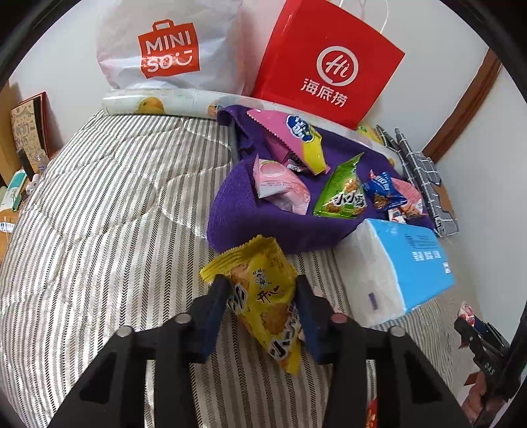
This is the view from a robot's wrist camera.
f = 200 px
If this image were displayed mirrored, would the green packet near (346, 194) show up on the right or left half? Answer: Left
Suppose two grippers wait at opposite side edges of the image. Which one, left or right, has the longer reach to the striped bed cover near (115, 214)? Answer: Right
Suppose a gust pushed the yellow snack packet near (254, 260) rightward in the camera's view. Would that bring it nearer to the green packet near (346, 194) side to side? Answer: Yes
